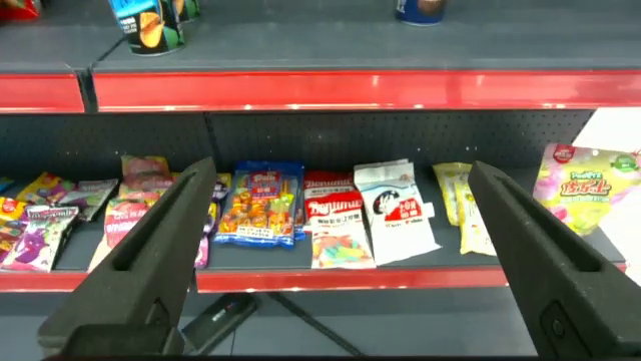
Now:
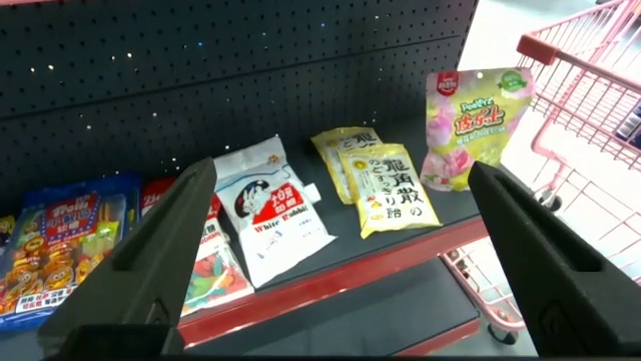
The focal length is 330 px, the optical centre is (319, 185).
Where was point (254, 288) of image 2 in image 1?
[376, 264]
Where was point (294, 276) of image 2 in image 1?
[405, 265]
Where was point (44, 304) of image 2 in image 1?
[251, 234]
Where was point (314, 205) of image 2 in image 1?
[429, 219]
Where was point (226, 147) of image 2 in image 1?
[366, 158]
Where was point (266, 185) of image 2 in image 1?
[397, 195]
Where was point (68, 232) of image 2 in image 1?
[263, 193]
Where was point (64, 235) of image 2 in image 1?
[261, 194]
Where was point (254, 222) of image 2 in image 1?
[385, 219]
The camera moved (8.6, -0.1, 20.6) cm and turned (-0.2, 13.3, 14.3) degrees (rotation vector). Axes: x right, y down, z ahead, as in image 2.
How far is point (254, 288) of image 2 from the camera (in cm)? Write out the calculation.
In image 1: (376, 264)
Lens distortion: small
With the camera's turn undone = (376, 264) rotated by (0.2, -13.3, -14.3) degrees = (317, 255)
Shift in x = 317 − 254 = 63 px
Pixels from centre = 317 − 319 = -2 px
Depth = (focal length × move right − pixels from centre × move ahead) / shift = (330 × 8.6 − (-2) × 20.6) / 63 = (2838 − (-41.2)) / 63 = 2879.2 / 63 = 45.7 cm
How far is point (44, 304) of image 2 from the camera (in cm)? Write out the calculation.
In image 1: (251, 234)
Lens distortion: small
With the camera's turn undone = (251, 234) rotated by (0.2, -13.3, -14.3) degrees = (182, 263)
Shift in x = 182 − 44 = 138 px
Pixels from centre = 182 − 319 = -137 px
Depth = (focal length × move right − pixels from centre × move ahead) / shift = (330 × 8.6 − (-137) × 20.6) / 138 = (2838 − (-2822.2)) / 138 = 5660.2 / 138 = 41.0 cm
